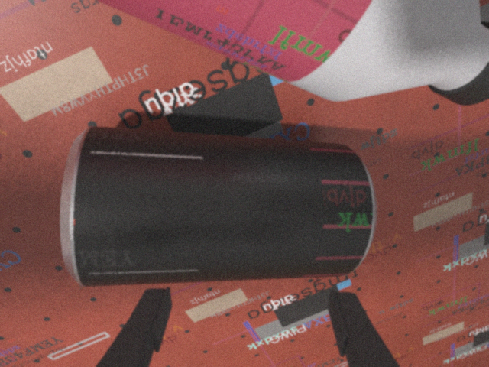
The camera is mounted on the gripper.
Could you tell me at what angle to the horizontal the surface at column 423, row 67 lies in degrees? 37 deg
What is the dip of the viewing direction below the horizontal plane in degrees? 55 deg
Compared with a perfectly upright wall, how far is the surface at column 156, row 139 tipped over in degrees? 2 deg
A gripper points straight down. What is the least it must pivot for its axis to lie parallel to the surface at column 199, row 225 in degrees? 66 deg
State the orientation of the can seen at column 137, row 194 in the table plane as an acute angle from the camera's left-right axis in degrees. 9 deg
